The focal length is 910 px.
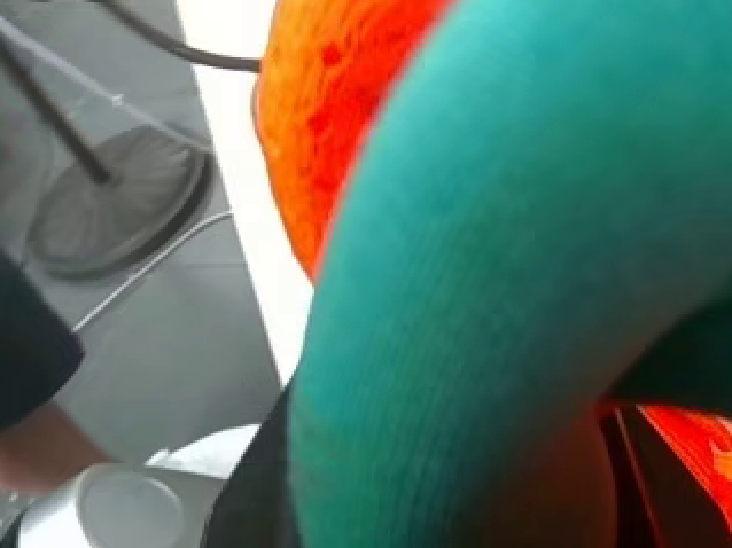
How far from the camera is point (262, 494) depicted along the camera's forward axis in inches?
2.67

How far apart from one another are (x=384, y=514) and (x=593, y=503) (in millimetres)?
16

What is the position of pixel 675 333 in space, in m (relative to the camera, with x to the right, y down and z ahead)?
(0.021, 0.004, 0.061)

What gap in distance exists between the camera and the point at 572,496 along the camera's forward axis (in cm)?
6.0

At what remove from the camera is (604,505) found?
0.209ft

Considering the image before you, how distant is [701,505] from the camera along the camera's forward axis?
68 millimetres

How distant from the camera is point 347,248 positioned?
0.06 metres

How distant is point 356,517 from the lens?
0.182 ft

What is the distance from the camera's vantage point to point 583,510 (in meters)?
0.06

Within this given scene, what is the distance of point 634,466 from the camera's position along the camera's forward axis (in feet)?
0.22

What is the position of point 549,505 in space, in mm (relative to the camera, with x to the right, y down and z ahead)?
(12, 15, 58)

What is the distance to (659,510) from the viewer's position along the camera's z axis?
6.6cm

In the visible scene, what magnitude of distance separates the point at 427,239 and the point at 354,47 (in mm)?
29

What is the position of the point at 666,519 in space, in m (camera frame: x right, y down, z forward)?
(0.022, 0.018, 0.065)
